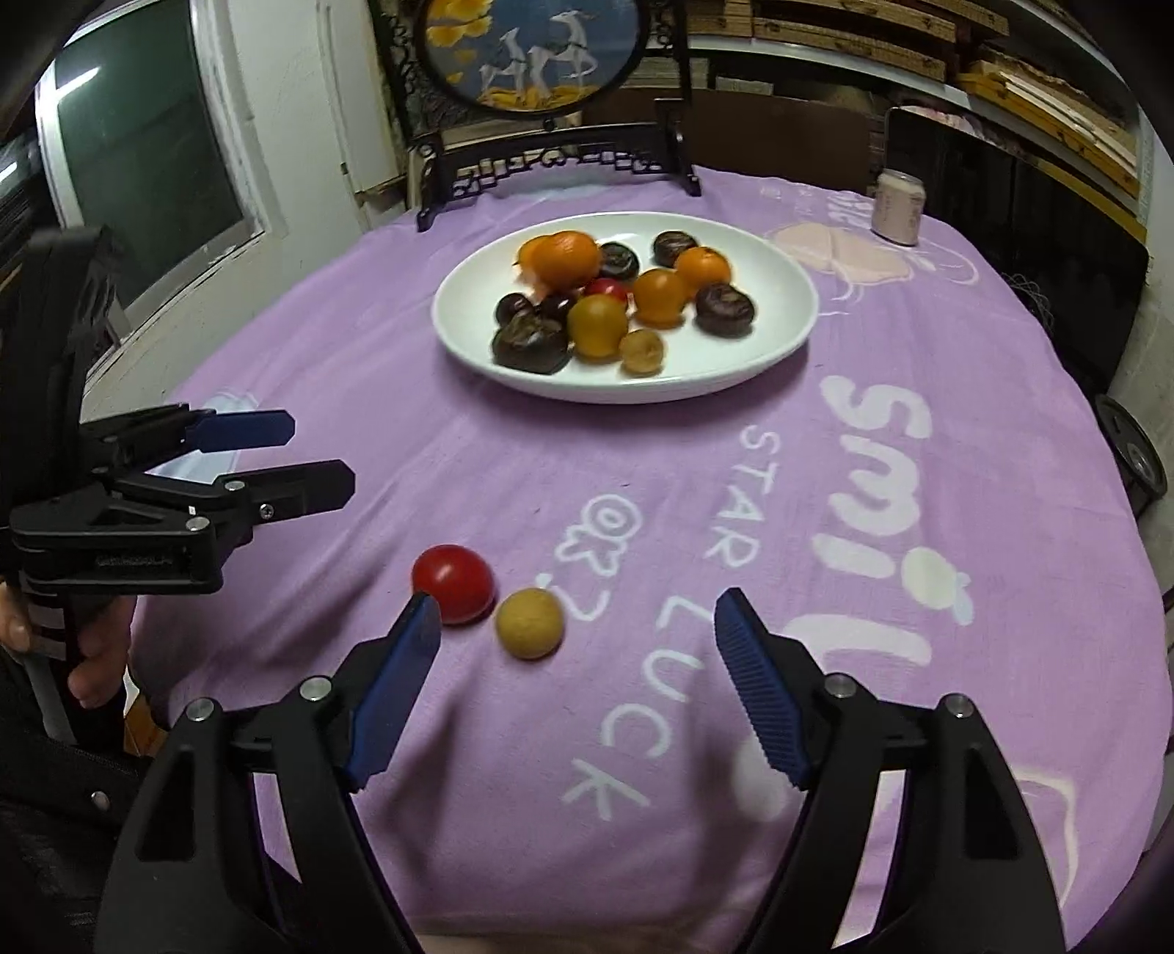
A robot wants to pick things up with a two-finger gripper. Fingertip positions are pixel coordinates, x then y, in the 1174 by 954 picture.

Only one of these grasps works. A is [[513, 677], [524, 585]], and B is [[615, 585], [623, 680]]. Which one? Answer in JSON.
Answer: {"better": "A", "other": "misses"}

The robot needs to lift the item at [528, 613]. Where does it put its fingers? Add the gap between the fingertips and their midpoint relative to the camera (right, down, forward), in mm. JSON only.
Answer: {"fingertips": [[481, 660], [588, 597]], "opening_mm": 47, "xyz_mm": [-17, 56, 162]}

